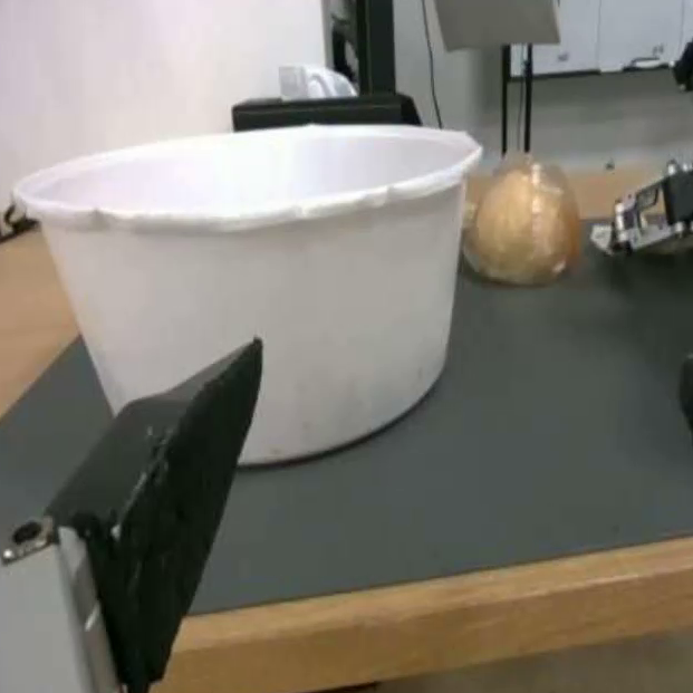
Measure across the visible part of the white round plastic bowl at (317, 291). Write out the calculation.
Physical span ≈ 16.7 cm
Opposite edges: (76, 314), (454, 278)
Span in pixels = √((454 − 76)² + (314 − 278)²) = 380 px
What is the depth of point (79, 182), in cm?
29.1
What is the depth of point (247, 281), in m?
0.196
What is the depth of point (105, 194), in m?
0.309
